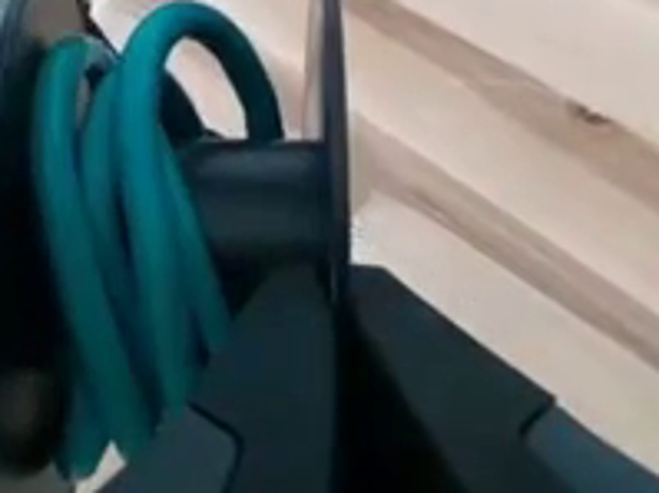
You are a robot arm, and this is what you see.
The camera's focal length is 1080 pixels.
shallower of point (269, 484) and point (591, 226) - Point (269, 484)
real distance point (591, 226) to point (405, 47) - 10.3 cm
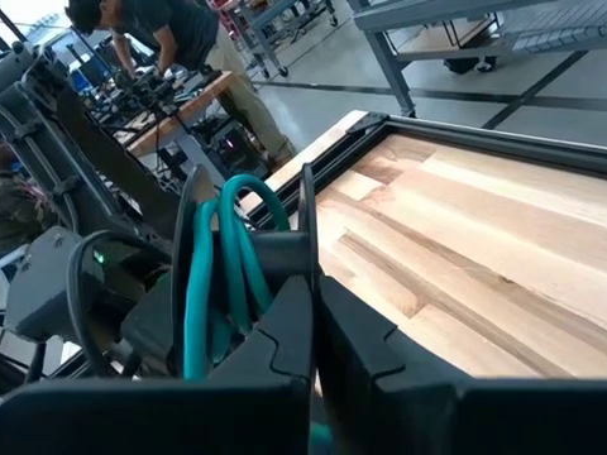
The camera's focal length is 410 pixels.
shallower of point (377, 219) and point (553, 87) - Point (377, 219)
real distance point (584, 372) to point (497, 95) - 218.8 cm
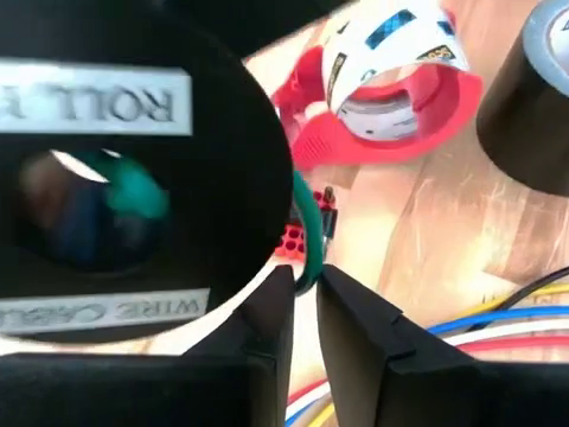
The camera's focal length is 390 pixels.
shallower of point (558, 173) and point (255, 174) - Point (255, 174)
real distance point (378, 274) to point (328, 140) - 9.0 cm
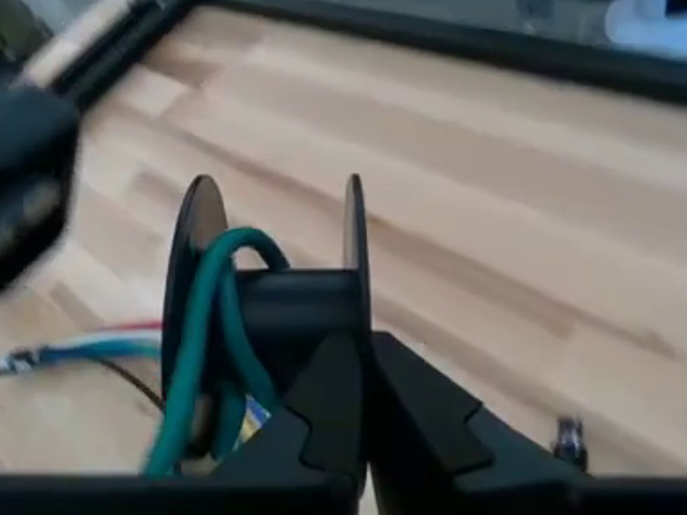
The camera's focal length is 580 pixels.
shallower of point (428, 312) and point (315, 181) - Point (428, 312)
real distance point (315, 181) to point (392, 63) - 12.0 cm
